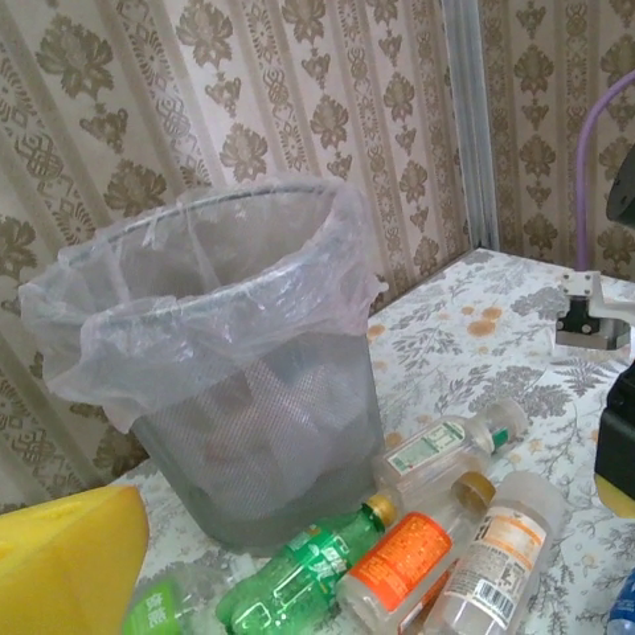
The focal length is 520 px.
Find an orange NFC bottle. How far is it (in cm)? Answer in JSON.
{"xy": [400, 576], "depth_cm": 37.8}
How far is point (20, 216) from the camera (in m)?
0.494
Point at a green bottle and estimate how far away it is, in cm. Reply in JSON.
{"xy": [290, 594], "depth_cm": 39.2}
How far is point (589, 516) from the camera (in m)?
0.455
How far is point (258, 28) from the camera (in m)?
0.611
